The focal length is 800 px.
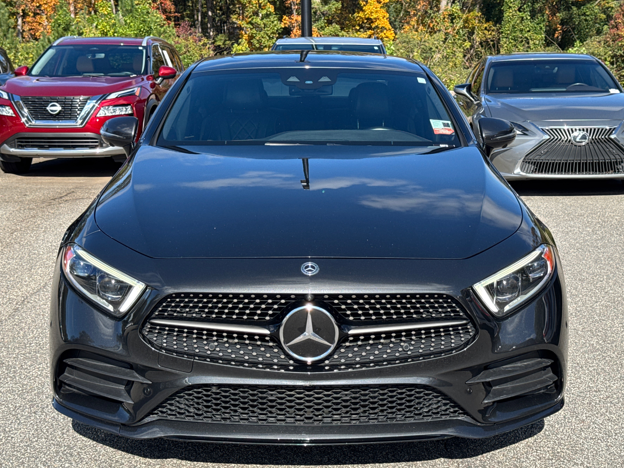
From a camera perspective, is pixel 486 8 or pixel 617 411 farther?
pixel 486 8

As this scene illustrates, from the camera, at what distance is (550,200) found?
8.79 meters

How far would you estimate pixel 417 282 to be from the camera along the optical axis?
2703mm

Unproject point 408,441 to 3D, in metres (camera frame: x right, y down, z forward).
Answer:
(0.33, 0.71, 2.73)

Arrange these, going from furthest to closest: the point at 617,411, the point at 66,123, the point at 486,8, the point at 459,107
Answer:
1. the point at 486,8
2. the point at 66,123
3. the point at 459,107
4. the point at 617,411

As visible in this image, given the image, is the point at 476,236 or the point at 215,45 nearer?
the point at 476,236

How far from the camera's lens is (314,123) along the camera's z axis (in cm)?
435

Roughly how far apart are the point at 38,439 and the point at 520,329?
6.52ft

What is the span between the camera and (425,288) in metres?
2.70

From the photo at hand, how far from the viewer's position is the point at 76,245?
3017mm

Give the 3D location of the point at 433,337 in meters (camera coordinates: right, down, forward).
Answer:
(0.41, 0.35, 2.71)

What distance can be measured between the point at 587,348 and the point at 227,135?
2263 mm

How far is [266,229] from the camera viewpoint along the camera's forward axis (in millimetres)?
2998

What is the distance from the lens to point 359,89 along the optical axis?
4.61 meters

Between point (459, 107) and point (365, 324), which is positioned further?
point (459, 107)

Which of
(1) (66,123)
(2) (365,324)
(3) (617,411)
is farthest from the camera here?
(1) (66,123)

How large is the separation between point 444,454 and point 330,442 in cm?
66

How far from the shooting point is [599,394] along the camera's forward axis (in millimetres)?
3740

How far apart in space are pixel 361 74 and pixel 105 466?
273cm

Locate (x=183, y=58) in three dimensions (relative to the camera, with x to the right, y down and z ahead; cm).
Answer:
(-423, -581, 2644)

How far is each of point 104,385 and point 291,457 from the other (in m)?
0.79

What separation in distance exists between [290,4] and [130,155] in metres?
47.9

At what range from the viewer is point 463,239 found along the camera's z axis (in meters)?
2.94
